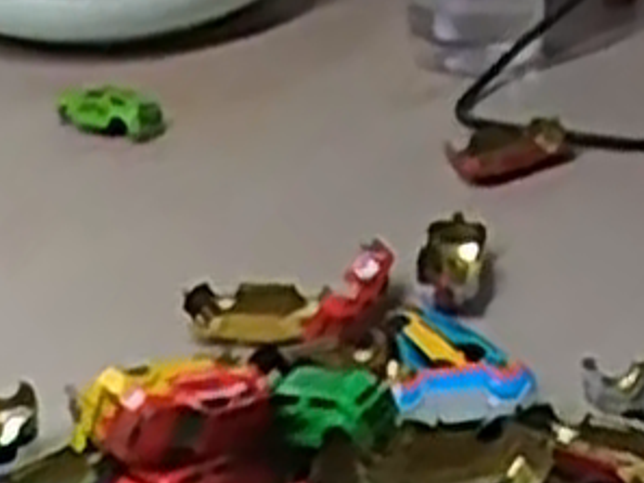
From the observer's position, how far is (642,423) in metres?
0.577

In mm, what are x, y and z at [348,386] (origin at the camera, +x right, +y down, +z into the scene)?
(9, 51, 576)

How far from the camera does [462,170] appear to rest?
80.9 cm

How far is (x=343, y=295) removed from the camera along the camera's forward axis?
2.297 ft

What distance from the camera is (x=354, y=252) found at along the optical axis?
0.719 m

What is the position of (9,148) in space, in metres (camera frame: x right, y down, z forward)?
(-0.168, -0.050, 0.886)

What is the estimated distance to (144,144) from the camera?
0.868 metres

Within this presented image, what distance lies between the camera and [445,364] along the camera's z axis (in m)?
0.627

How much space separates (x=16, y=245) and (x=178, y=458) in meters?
0.259

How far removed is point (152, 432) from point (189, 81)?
0.383 meters

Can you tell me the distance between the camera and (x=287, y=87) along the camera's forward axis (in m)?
0.925

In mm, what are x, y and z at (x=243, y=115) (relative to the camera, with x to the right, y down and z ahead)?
(-43, -69, 894)

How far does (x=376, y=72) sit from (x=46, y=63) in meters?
0.194

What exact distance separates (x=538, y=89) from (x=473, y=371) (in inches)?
13.30

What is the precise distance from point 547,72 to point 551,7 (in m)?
0.057

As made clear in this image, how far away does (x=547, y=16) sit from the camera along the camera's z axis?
37.51 inches

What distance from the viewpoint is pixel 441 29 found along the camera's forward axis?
942 millimetres

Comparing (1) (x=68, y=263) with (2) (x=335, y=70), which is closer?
(1) (x=68, y=263)

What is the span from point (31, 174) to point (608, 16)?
36.3 cm

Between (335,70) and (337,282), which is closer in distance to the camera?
(337,282)
